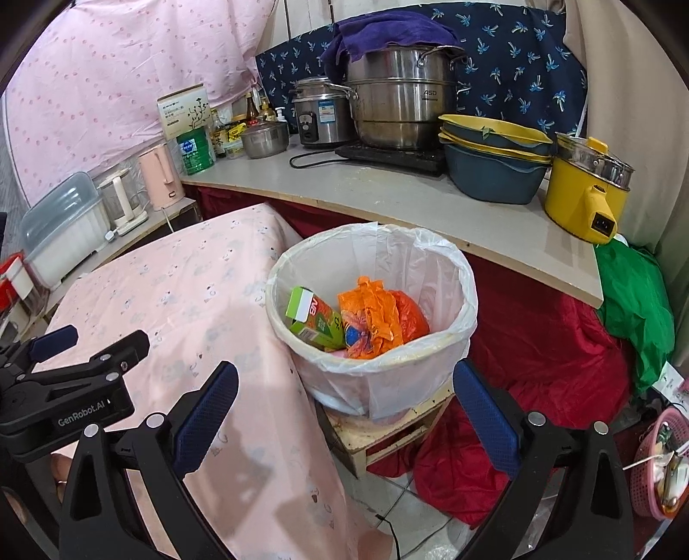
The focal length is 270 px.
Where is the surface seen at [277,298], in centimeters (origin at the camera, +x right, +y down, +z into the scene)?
(-8.1, 1.0, 30.9)

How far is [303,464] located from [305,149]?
2.985 ft

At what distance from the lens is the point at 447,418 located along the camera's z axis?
68.4 centimetres

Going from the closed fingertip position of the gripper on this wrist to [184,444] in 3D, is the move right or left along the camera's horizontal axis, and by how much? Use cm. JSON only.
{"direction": "left", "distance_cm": 5.0}

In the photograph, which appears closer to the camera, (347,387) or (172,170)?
(347,387)

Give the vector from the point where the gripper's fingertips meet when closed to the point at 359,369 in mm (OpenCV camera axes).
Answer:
(10, 29, 84)

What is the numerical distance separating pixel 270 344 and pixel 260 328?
2.6cm

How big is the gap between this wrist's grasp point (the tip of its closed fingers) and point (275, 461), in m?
0.13

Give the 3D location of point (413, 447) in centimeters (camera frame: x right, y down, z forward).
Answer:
(21.4, 50.4, 72.8)

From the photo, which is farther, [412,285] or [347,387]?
[412,285]

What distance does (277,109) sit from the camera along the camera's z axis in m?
1.03

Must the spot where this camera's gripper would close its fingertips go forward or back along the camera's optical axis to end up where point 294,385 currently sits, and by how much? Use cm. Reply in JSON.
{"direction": "forward", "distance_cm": 11.6}

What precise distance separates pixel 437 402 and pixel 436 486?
0.40 metres

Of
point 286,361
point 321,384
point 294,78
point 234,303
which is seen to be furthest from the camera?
point 294,78

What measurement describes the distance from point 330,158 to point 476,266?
0.51m

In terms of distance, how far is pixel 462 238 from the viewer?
0.34 meters

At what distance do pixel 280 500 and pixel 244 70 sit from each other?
1.55m

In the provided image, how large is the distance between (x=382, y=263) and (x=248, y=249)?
0.22 meters

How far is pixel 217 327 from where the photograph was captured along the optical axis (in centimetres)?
29.4

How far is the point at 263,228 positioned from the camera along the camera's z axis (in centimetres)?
46.9

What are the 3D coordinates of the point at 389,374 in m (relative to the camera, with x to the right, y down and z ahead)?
(0.041, 0.079, 0.239)

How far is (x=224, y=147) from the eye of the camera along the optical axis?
2.906 feet

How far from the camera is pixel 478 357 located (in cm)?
57.1

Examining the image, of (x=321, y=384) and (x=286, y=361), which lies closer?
(x=286, y=361)

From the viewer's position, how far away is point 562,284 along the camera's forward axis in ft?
0.85

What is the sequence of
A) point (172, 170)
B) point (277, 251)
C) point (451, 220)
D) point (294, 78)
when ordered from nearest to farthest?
point (451, 220) → point (277, 251) → point (172, 170) → point (294, 78)

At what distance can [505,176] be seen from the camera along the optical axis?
365 mm
